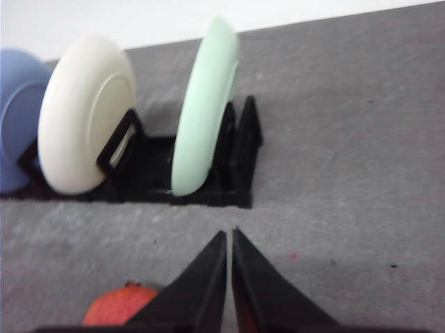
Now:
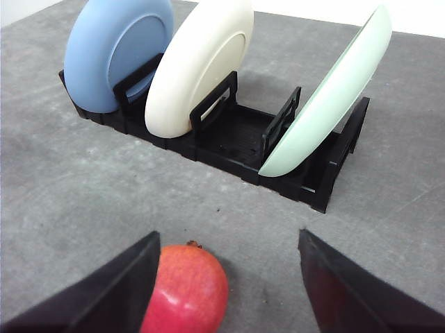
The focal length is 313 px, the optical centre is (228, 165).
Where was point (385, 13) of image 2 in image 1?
[223, 23]
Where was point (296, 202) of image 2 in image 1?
[224, 208]
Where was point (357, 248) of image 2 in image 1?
[285, 229]
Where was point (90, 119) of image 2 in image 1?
[9, 199]
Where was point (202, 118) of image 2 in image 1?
[115, 162]
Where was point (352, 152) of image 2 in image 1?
[261, 145]
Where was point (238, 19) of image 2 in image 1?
[109, 63]
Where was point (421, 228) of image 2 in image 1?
[333, 191]
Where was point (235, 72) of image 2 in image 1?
[131, 110]
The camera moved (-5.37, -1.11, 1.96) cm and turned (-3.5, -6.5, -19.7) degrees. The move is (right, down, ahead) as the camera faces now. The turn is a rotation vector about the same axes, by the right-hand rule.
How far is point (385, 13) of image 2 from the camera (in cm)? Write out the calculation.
Same point in image 1: (223, 23)
Lens distortion: small
With the camera's turn undone = (223, 23) rotated by (3.5, 6.5, 19.7) degrees = (312, 11)
Shift in x = 312 - 385 = -73 px
Pixels from centre = 312 - 228 = 84 px
Depth = (focal length · move right - pixels from centre · move ahead) / shift = (313 · (-5.37) - 84 · 1.96) / (-73) = (-1680.81 - 164.64) / (-73) = -1845.45 / (-73) = 25.3 cm
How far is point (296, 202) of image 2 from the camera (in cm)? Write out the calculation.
Same point in image 1: (224, 208)
Lens distortion: small
With the camera's turn undone = (224, 208) rotated by (3.5, 6.5, 19.7) degrees = (248, 191)
Shift in x = 248 - 296 = -48 px
Pixels from centre = 248 - 228 = 20 px
Depth = (focal length · move right - pixels from centre · move ahead) / shift = (313 · (-5.37) - 20 · 1.96) / (-48) = (-1680.81 - 39.2) / (-48) = -1720.01 / (-48) = 35.8 cm
